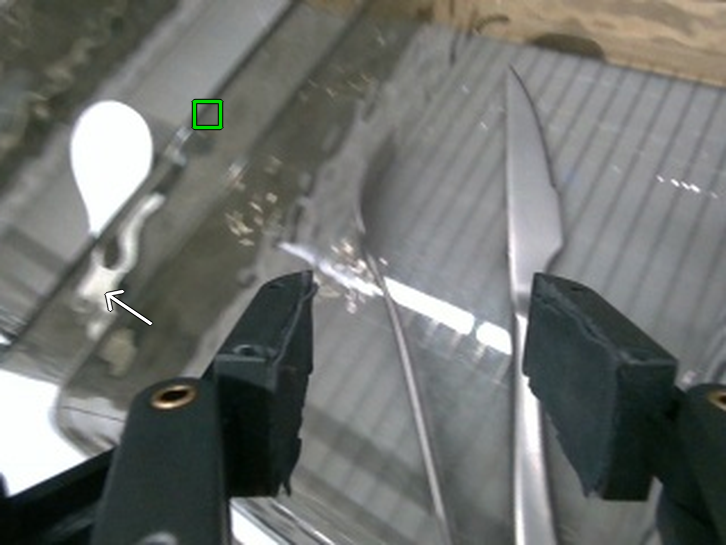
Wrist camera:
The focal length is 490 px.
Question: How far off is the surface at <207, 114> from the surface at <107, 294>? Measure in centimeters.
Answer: That's roughly 6.8 centimeters.

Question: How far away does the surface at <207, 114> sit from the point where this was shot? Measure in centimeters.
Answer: It's about 16.7 centimeters away.

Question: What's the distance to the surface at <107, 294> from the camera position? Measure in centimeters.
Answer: It's roughly 16.1 centimeters from the lens.

